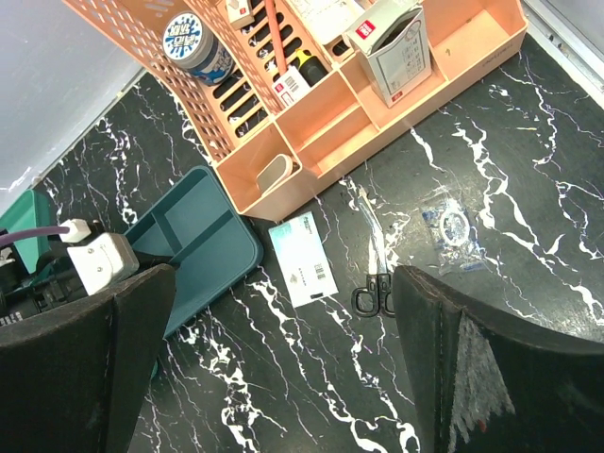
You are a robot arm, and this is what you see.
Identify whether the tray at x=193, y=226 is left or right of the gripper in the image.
left
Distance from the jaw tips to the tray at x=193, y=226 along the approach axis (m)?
0.248
